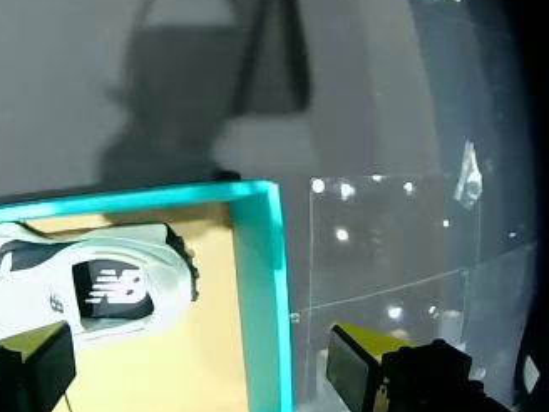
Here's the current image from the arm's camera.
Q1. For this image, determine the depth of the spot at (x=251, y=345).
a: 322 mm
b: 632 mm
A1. a

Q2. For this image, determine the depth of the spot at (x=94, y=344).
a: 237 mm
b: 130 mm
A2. a

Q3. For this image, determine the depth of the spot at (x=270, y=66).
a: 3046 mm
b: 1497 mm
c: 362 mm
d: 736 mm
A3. c

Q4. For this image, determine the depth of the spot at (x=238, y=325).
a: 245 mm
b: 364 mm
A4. b

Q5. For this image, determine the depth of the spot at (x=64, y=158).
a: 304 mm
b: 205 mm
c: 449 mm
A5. a

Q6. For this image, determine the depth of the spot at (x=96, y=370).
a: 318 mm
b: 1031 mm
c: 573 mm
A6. a

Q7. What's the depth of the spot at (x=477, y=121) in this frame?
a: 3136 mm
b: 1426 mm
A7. b

